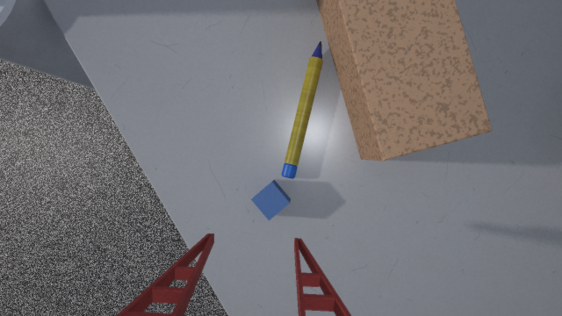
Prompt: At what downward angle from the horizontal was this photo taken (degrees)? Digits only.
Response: 87

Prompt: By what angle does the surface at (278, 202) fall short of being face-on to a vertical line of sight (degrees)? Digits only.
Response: 0

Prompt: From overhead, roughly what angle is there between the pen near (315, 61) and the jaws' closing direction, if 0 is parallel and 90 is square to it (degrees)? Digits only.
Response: 79

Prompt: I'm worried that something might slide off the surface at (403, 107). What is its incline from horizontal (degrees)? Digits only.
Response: 0

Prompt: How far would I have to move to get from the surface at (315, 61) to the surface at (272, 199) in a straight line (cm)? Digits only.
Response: 10

